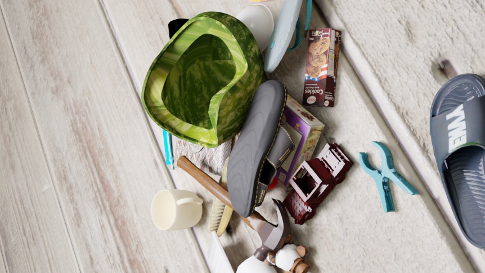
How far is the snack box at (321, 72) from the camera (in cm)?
97.4
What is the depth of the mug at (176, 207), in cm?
122.1
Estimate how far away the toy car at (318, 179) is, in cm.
97.7
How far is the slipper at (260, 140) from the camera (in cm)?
98.1
